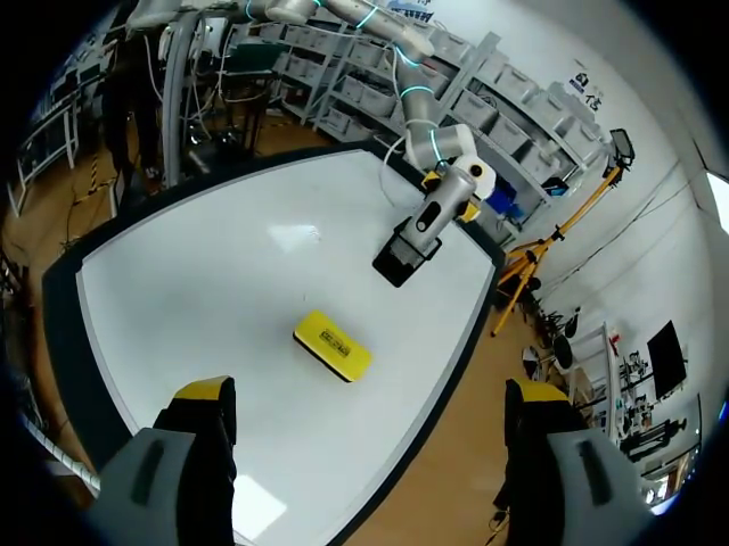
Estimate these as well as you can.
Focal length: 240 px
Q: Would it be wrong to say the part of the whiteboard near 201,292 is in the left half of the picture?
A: no
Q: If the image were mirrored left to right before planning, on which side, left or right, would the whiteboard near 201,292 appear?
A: right
